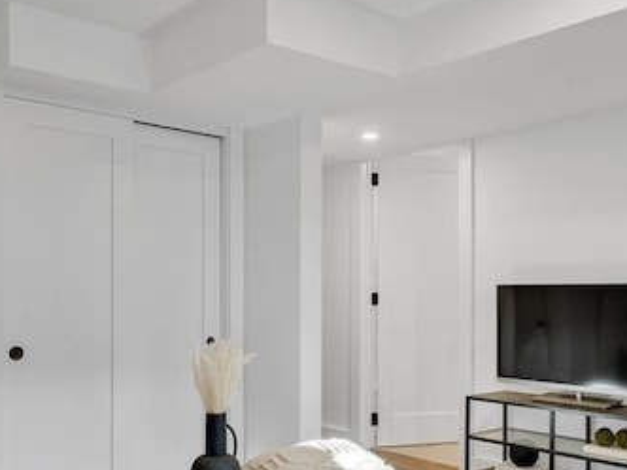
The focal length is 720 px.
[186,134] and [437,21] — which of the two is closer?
[437,21]

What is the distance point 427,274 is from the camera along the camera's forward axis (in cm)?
542

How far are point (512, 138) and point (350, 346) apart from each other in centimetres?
198

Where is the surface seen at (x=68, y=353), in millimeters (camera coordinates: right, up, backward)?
(-1232, -603, -3642)

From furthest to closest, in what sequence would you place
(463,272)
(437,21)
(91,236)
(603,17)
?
(463,272)
(91,236)
(437,21)
(603,17)

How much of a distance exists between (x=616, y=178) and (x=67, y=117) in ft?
9.33

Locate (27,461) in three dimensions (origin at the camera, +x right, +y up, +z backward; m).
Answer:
(-1.38, -1.10, -3.47)

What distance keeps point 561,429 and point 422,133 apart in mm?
1897

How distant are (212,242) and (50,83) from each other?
1.29m

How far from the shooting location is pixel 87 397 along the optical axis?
3.70 metres

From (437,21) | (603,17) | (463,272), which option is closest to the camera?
(603,17)

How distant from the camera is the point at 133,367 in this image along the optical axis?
3882mm

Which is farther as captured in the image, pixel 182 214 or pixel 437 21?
pixel 182 214

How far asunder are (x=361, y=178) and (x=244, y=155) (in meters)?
1.26

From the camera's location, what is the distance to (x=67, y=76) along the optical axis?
3311 mm

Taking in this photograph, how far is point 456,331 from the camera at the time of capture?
17.9 feet

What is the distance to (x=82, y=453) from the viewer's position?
366 cm

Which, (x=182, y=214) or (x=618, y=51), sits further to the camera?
(x=182, y=214)

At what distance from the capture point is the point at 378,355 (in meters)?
5.24

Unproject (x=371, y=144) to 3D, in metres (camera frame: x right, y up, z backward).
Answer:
(0.38, 0.59, -4.74)

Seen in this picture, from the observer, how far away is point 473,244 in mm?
4383

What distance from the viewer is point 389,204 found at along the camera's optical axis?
5.38 m

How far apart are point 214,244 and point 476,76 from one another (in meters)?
1.85
